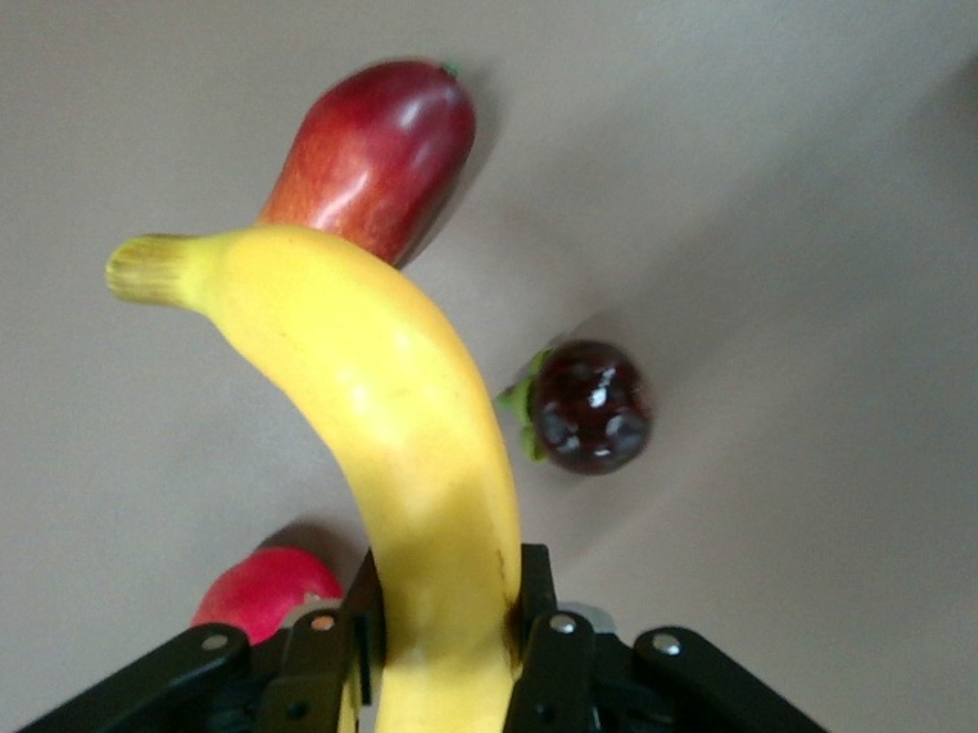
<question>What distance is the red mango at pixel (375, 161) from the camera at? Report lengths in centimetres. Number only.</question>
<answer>23.5</answer>
